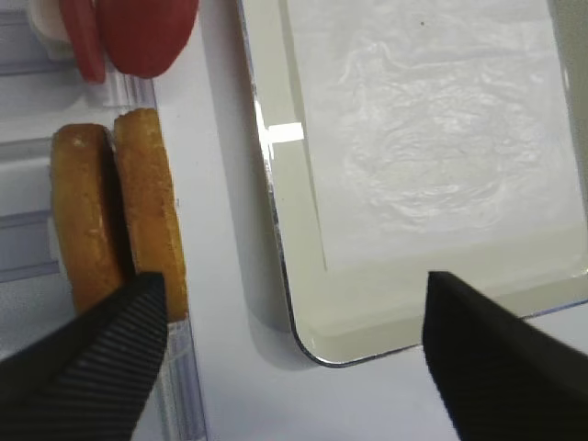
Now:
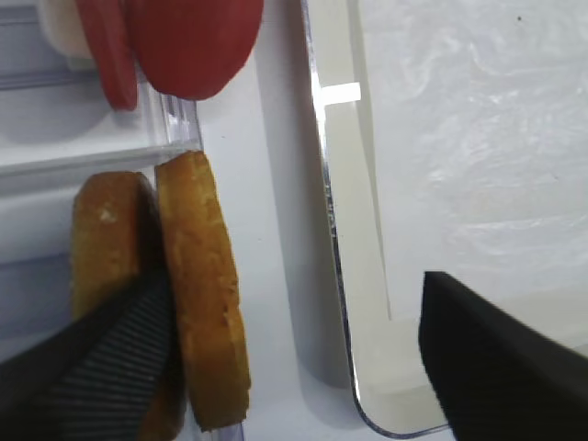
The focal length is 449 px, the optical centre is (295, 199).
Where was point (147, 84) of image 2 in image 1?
[114, 72]
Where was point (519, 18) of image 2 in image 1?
[422, 23]
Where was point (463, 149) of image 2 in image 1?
[381, 127]
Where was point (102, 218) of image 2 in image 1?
[75, 143]
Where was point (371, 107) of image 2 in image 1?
[302, 93]
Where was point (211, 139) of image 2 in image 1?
[168, 117]
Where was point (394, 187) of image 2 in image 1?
[324, 159]
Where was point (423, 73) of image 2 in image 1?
[344, 66]
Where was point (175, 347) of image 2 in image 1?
[126, 235]
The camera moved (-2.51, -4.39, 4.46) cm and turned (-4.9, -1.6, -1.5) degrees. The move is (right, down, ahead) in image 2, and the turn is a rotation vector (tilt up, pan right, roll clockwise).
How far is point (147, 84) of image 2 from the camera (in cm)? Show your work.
Match in image 1: (114, 72)
Lens distortion: small
Without the rotation = (114, 72) rotated by (4.9, 1.6, 1.5) degrees = (127, 26)
Disparity in y = 26 - 84 = -58 px
Pixels from centre = 26 - 199 = -173 px
Depth = (focal length * move down - pixels from centre * move ahead) / disparity = (449 * (-4.39) - (-173) * 4.46) / (-58) = (-1971.11 - (-771.58)) / (-58) = -1199.53 / (-58) = 20.7 cm
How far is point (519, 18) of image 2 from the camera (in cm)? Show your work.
Match in image 1: (422, 23)
Lens distortion: small
Without the rotation = (422, 23) rotated by (4.9, 1.6, 1.5) degrees = (446, -21)
Disparity in x = 446 - 519 = -73 px
Pixels from centre = 446 - 295 = 151 px
Depth = (focal length * move right - pixels from centre * move ahead) / disparity = (449 * (-2.51) - 151 * 4.46) / (-73) = (-1126.99 - 673.46) / (-73) = -1800.45 / (-73) = 24.7 cm
